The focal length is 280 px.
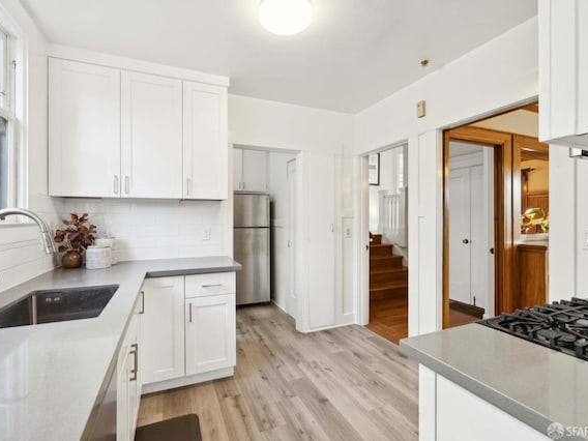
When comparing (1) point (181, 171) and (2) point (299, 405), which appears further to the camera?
(1) point (181, 171)

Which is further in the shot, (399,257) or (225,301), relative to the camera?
(399,257)

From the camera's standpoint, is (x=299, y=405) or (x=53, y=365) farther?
(x=299, y=405)

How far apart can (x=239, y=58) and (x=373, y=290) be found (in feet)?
10.9

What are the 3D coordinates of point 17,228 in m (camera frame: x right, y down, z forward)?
(-1.50, 0.04, 1.48)

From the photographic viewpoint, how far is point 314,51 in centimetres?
209

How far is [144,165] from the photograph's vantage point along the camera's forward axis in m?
2.19

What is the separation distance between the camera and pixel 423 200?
2.50 metres

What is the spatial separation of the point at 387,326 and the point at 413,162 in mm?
1908

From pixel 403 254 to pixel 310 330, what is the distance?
2551mm

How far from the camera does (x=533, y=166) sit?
4.58 metres

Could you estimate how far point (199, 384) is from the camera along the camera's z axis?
7.13 feet

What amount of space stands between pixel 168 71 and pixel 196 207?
115 cm

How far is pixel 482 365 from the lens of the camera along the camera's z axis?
700mm

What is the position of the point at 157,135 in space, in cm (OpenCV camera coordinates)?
(-109, -68, 223)

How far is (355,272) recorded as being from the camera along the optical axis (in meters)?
3.39

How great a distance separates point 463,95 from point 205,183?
7.01 ft

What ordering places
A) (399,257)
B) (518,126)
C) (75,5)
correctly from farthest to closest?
(399,257)
(518,126)
(75,5)

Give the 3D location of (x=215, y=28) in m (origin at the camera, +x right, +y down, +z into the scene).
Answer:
(-0.51, -1.25, 1.83)

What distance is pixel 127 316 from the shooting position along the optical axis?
1.08 meters

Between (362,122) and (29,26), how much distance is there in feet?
9.49

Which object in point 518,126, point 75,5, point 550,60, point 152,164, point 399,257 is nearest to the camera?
point 550,60

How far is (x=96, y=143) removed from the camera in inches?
81.3
